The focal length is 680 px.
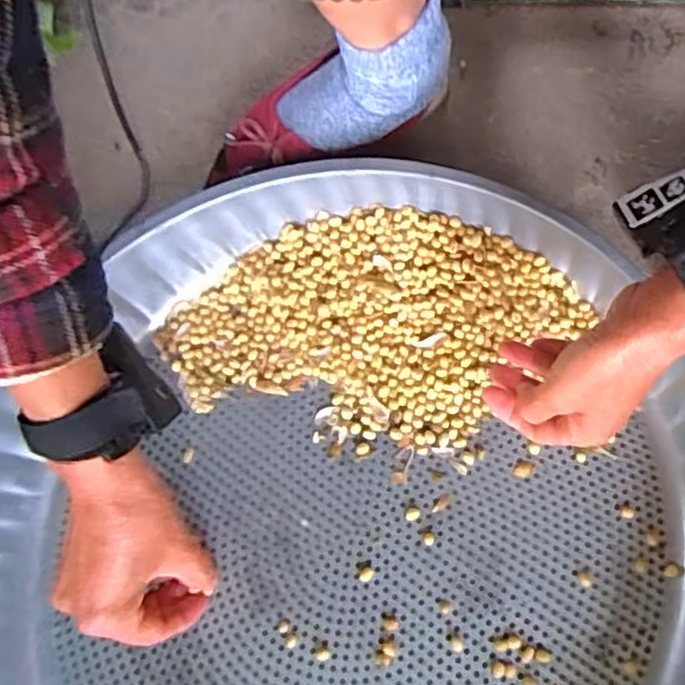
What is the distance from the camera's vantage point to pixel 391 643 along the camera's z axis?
44.5 cm

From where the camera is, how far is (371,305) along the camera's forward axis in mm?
508

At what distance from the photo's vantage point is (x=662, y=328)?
0.28m

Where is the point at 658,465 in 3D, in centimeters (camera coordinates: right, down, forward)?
(22.0, 8.5, 42.6)

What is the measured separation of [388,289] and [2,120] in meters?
0.25

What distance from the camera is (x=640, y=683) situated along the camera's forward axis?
0.39 m

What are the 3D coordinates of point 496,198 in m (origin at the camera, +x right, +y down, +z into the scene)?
(0.112, -0.101, 0.462)

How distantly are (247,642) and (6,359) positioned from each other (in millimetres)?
237

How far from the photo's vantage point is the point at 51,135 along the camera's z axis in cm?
34.8

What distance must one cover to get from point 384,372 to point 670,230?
0.24 metres

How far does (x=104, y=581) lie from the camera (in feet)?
1.38

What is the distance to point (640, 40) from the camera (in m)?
0.54

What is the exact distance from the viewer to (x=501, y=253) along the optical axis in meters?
0.48

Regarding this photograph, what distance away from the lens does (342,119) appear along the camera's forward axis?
1.659 feet

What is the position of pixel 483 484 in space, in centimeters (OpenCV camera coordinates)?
(10.3, 9.8, 46.1)

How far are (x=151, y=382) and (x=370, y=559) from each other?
17.8cm
